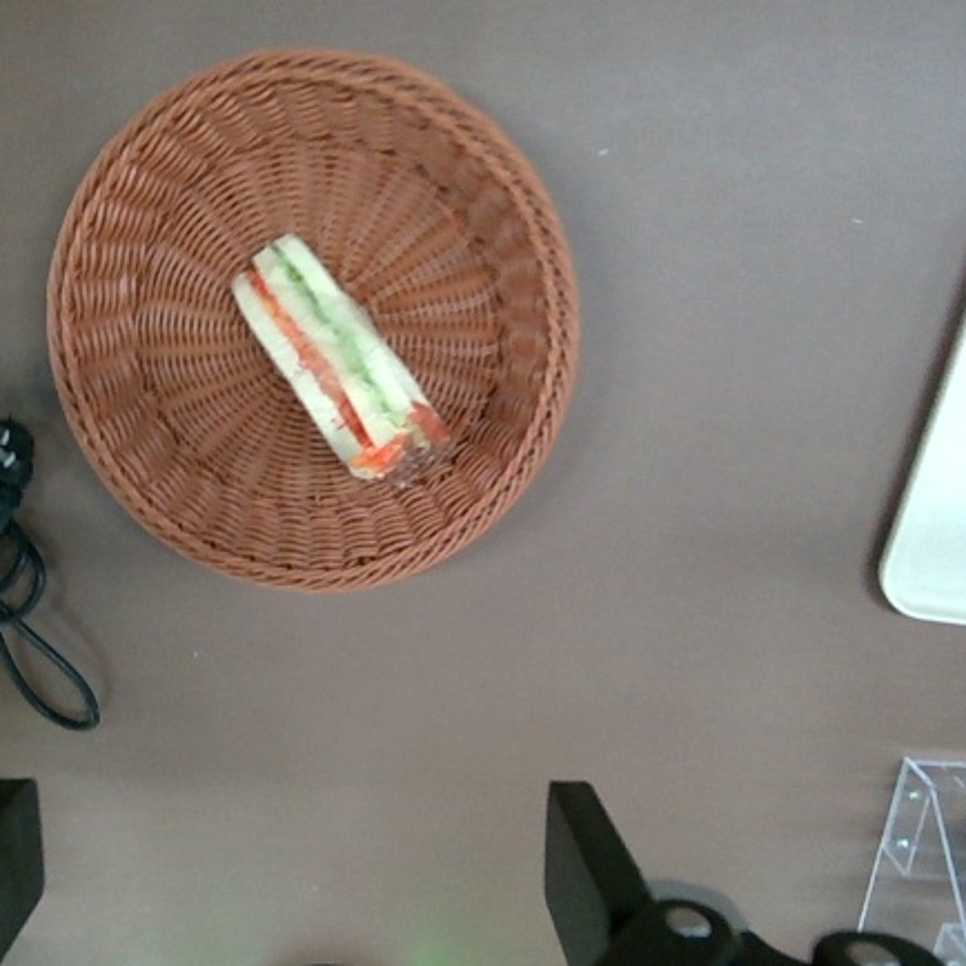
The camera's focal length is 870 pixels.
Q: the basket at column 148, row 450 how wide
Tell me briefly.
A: To fit around the basket at column 148, row 450, the fingers should spread 289 mm.
